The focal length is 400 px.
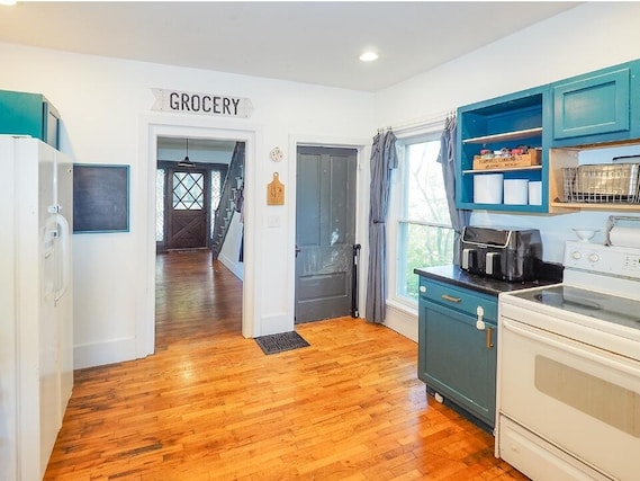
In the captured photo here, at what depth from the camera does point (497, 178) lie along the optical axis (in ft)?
9.17

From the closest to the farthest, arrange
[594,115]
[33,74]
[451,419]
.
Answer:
[594,115] → [451,419] → [33,74]

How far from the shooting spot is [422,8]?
2.49 m

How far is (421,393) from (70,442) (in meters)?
2.27

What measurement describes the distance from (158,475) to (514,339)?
6.56ft

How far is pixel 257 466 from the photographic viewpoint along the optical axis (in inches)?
86.2

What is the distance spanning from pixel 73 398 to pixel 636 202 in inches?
146

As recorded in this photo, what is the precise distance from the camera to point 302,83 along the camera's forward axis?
4.14 m

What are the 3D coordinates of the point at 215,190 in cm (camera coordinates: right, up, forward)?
(-270, 128, 1055)

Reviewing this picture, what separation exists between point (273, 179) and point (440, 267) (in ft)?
6.27

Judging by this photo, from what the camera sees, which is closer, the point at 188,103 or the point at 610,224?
the point at 610,224

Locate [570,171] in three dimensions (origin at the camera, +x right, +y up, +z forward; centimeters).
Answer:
(147, 40, 232)

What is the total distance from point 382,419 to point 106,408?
187cm

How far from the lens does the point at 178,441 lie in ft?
7.96

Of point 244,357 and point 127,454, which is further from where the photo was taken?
point 244,357

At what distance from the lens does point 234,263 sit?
25.5 feet

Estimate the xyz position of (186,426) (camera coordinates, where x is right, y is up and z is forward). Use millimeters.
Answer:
(-843, -1172, 2582)

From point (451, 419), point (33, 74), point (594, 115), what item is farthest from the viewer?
point (33, 74)

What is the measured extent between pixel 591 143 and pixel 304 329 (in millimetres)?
3135

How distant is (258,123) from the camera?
13.1ft

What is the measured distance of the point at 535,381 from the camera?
2.01 m

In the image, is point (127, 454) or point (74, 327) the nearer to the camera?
point (127, 454)

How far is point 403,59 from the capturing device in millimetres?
3394
